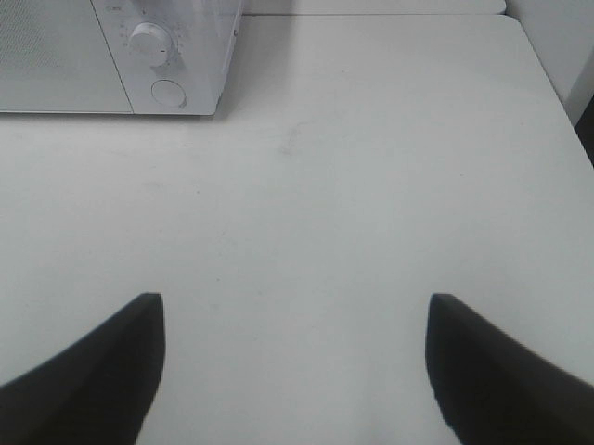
**Question:** After a horizontal flip of this photo, the round door button located at (151, 42) would be on which side of the gripper: left or right?
**Answer:** Right.

**Question:** Going by the picture, should the round door button located at (151, 42) be shifted right or left to make it more off-centre?
**Answer:** Left.

